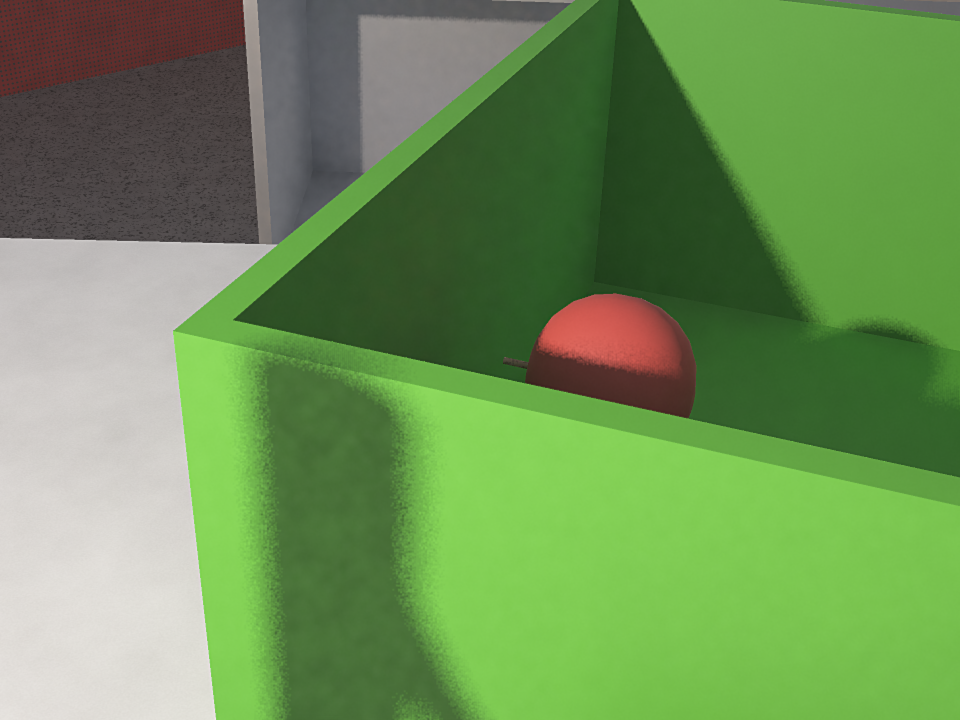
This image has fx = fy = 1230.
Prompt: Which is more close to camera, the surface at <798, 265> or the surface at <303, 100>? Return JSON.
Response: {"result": "surface at <798, 265>"}

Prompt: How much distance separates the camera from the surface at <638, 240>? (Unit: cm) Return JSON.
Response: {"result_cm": 67.2}

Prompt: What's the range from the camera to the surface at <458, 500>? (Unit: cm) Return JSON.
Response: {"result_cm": 28.8}

